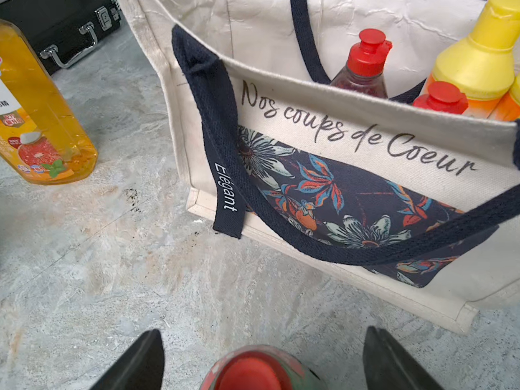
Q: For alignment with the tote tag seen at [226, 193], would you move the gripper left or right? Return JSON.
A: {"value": "left"}
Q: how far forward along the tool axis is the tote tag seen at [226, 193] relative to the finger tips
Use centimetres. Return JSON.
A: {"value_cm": 21.2}
